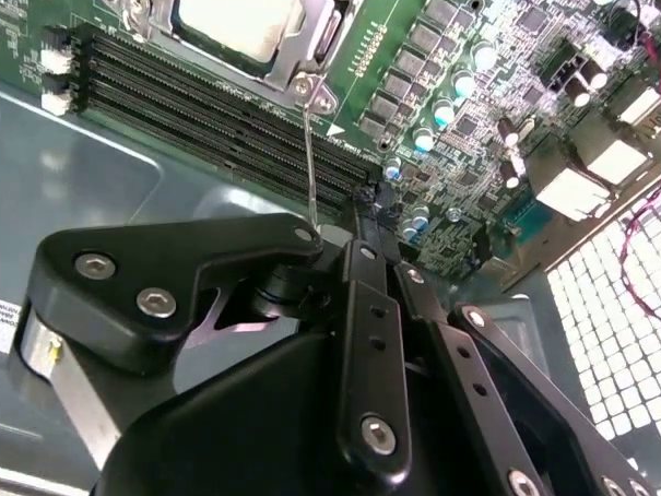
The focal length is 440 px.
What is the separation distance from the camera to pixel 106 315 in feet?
0.213

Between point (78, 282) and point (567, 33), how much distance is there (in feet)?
0.583

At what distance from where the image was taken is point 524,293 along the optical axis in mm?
197

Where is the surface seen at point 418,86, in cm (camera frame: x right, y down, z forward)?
(3.6, -6.6, 17.7)

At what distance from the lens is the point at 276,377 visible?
0.073 m

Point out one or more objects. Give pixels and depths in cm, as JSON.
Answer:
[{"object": "cpu", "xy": [237, 15], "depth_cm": 16.1}, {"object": "thin locking lever", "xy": [308, 154], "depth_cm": 20.2}]

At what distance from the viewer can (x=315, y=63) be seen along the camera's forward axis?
175 millimetres

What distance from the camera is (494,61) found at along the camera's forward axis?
0.528 feet

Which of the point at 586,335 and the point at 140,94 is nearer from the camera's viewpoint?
the point at 586,335

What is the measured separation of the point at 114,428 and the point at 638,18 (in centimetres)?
18.4

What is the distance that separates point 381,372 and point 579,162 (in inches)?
5.66

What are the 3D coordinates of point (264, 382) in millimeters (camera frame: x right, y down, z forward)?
(-11, 22, 71)

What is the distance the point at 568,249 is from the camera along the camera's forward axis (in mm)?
182

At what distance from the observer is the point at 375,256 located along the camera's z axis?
0.400 ft

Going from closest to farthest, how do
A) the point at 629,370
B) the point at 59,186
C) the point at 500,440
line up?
the point at 500,440 < the point at 629,370 < the point at 59,186

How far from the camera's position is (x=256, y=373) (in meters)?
0.072

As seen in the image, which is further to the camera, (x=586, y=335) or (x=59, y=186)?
(x=59, y=186)

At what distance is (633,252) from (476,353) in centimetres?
10.0
